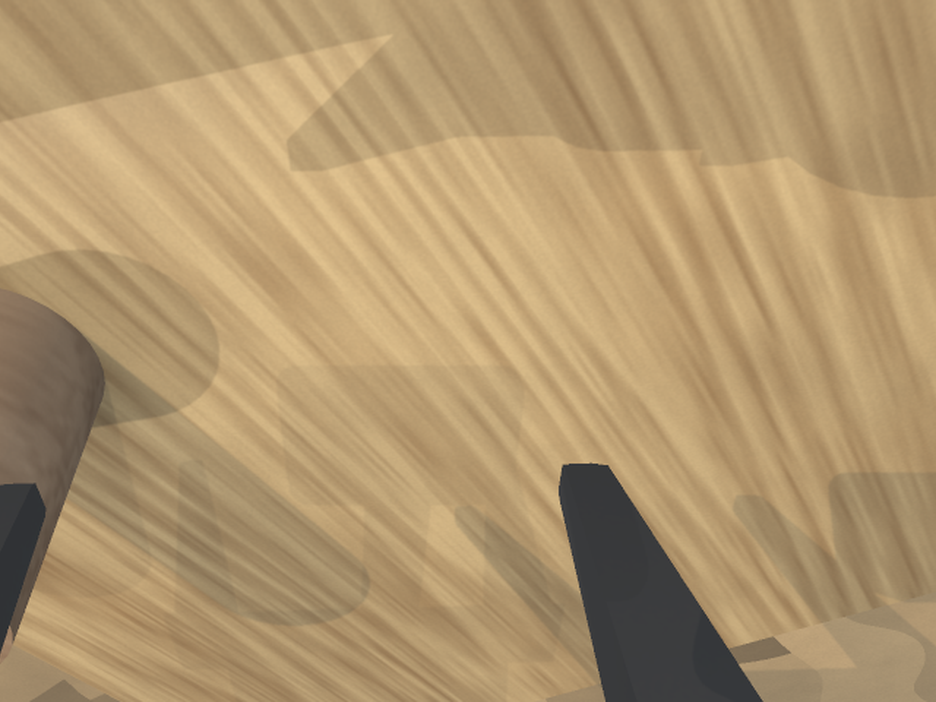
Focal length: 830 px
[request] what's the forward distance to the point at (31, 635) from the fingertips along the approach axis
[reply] 7.7 cm
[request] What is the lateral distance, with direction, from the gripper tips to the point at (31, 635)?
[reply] left 9.4 cm
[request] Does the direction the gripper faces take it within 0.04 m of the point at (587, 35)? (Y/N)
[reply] N
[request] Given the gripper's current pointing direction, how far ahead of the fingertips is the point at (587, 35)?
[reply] 6.0 cm
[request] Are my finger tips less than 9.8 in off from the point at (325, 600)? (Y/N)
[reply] Y
